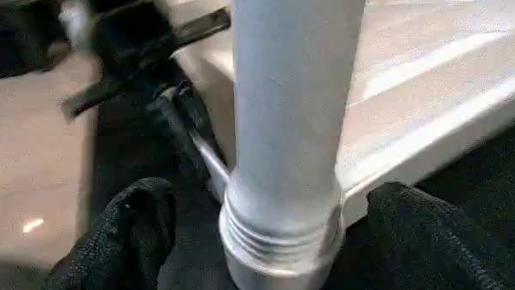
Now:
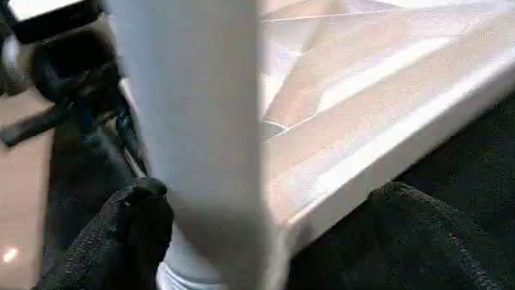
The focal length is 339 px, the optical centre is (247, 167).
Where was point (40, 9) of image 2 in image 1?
out of view
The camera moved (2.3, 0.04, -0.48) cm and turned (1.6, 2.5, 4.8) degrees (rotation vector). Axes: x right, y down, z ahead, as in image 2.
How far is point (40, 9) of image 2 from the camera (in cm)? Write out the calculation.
In image 1: out of view, so can't triangulate
Estimated depth ≈ 19.3 cm
